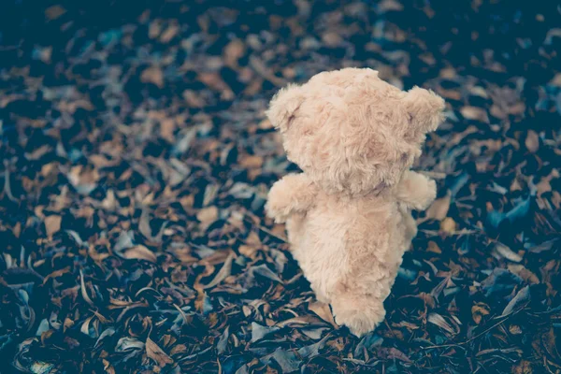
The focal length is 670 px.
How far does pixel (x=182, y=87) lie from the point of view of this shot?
About 40.5 in
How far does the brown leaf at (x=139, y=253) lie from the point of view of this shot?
About 31.8 in
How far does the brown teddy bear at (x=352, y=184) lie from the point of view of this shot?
About 25.0 in
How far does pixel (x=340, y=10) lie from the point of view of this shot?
About 42.1 in
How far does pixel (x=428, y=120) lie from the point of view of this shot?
About 25.0 in
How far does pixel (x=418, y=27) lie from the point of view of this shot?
About 40.3 in
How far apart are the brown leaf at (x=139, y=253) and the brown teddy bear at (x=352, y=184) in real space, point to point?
About 12.1 in
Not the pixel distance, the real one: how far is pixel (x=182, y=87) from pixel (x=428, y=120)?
About 19.6 in
